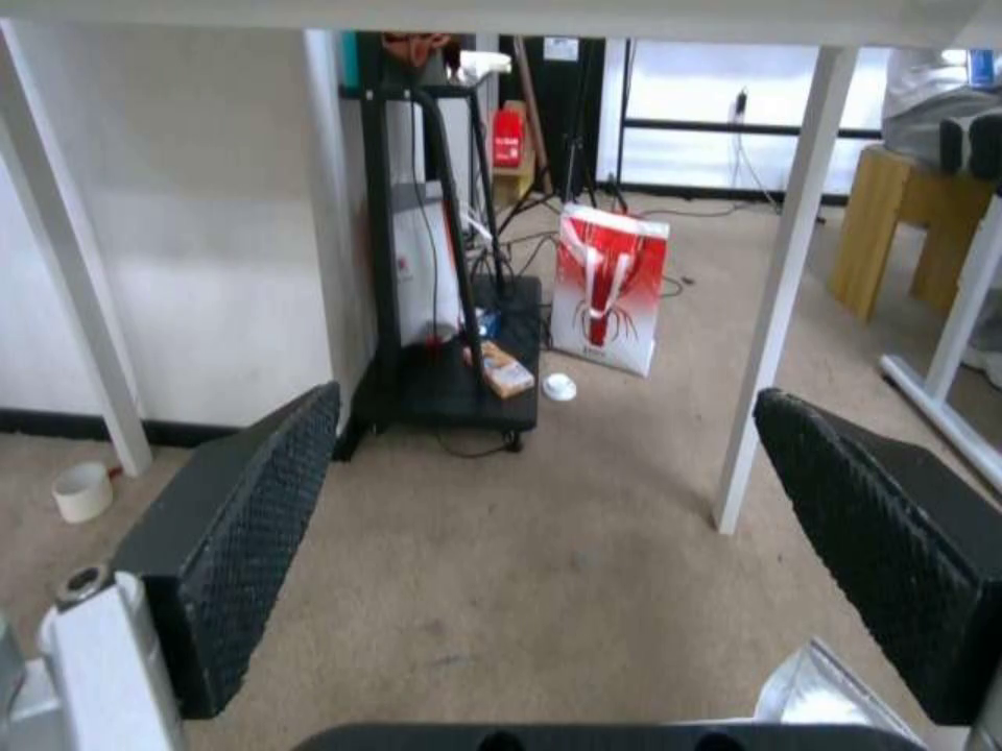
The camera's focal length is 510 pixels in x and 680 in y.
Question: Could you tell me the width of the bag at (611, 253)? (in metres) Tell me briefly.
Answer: Somewhere near 0.28 metres.

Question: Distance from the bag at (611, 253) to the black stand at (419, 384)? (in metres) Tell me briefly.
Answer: Roughly 0.55 metres.

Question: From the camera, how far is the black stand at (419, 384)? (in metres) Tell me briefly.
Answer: The camera is 1.17 metres from the black stand at (419, 384).

